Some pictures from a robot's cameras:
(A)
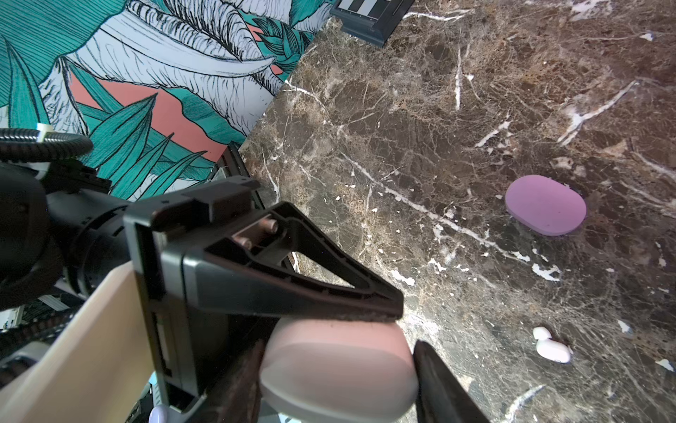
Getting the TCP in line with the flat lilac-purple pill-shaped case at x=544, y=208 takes 19.0cm to the right and 0.0cm up.
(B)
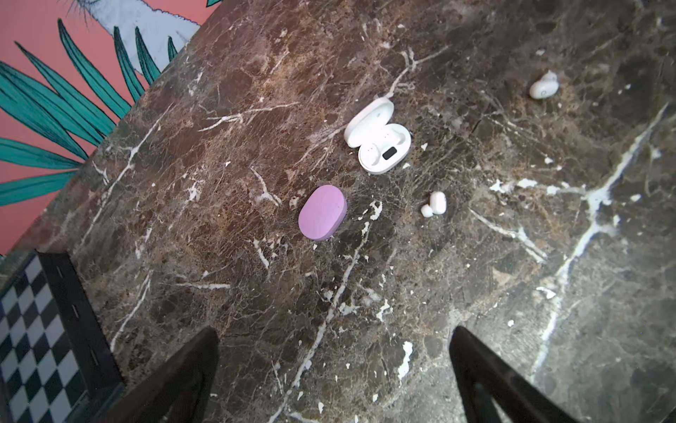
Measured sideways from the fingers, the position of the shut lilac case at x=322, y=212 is 0.6cm to the left.
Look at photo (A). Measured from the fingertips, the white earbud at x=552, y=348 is 21.8cm away.
